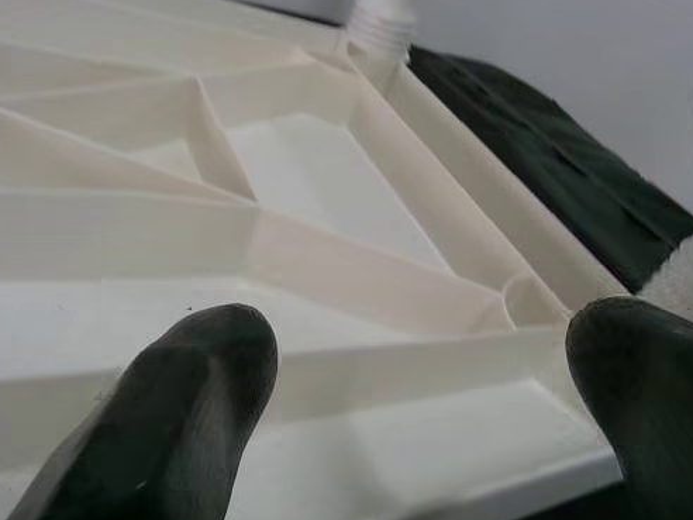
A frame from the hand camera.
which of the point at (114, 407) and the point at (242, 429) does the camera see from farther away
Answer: the point at (242, 429)
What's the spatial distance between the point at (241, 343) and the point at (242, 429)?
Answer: approx. 1.5 centimeters
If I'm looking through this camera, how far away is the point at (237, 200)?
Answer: approx. 19.7 centimeters
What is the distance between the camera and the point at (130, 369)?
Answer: approx. 7.3 centimeters
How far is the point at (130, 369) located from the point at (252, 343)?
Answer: approx. 2.0 centimeters
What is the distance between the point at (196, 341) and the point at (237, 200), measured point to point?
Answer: approx. 12.5 centimeters
